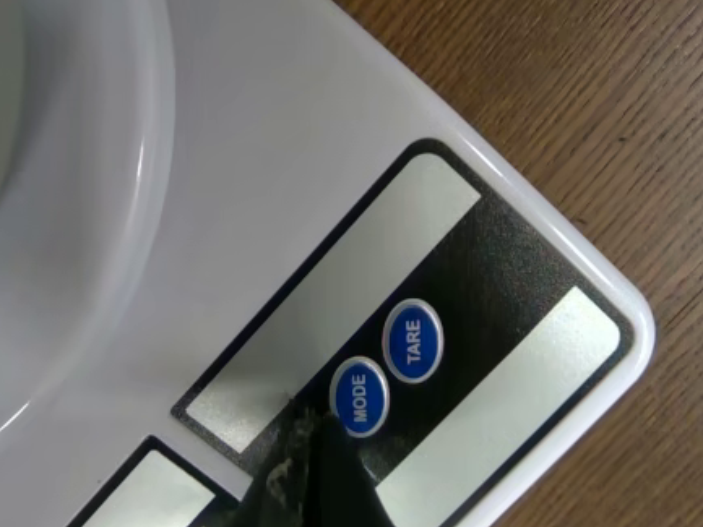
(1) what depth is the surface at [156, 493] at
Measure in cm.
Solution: I'd say 9.8 cm.
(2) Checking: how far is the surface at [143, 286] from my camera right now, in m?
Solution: The camera is 0.092 m from the surface at [143, 286].
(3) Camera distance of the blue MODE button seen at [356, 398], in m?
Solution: It's roughly 0.098 m from the lens.
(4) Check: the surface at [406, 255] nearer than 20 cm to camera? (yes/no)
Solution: Yes
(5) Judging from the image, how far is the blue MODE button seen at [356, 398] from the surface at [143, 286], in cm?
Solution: ~4.4 cm
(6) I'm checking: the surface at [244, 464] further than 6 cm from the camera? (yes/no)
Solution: Yes
